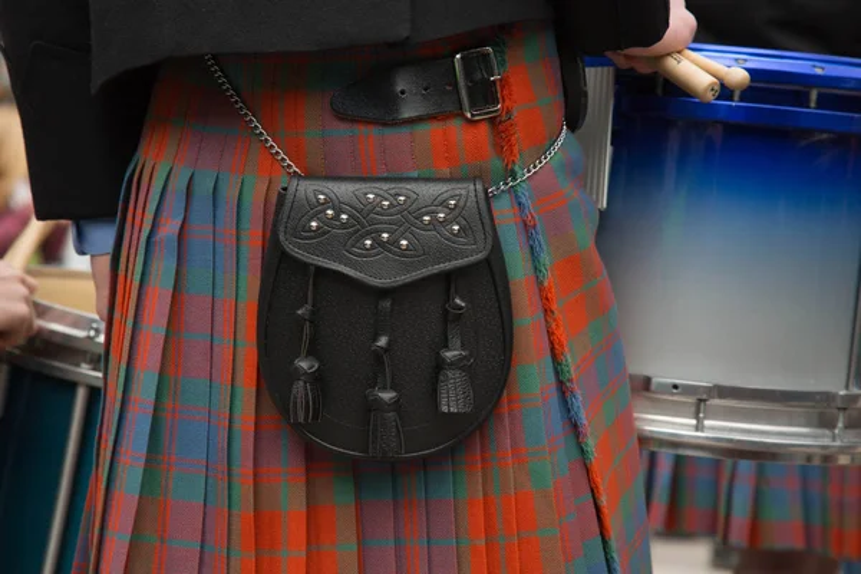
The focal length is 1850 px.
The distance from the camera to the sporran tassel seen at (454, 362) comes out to 1.28m.
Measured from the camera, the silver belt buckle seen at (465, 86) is 1.32m away.
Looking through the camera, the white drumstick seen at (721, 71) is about 1.48m away.
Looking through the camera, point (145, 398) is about 1.33m away.
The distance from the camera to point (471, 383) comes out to 1.30m.
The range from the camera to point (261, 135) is 1.32m.
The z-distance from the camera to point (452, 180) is 1.30m.
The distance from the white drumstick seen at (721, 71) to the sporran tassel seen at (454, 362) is 0.37m.
